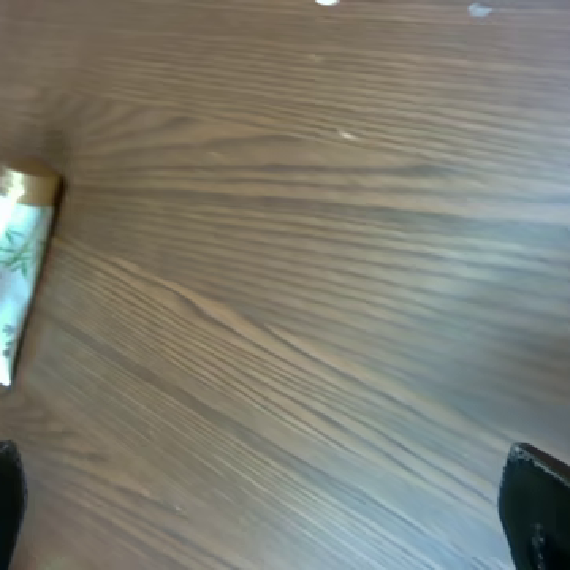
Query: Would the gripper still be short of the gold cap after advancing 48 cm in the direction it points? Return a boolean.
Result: false
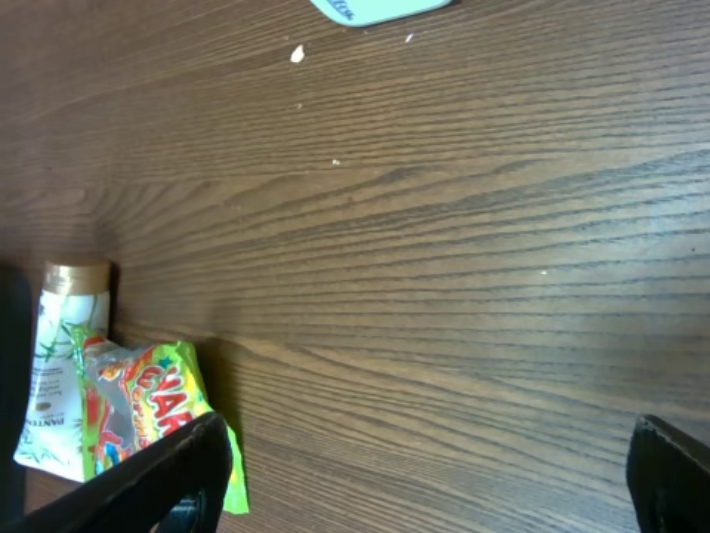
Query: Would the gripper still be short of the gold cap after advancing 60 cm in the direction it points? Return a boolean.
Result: false
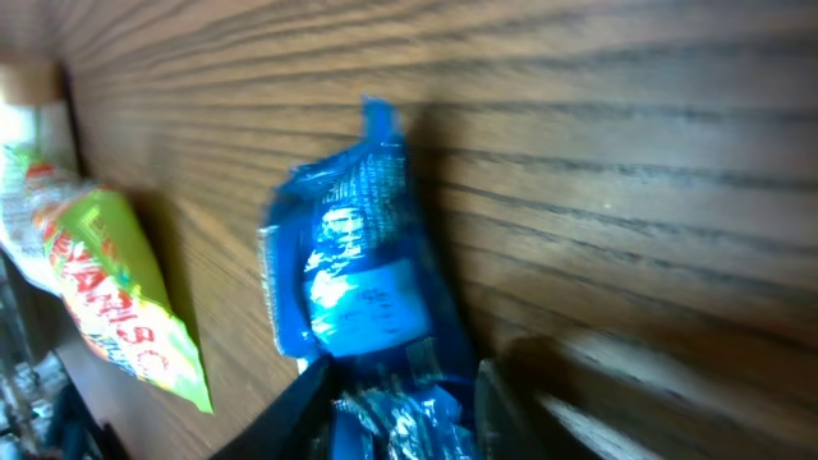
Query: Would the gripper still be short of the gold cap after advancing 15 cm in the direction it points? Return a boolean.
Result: true
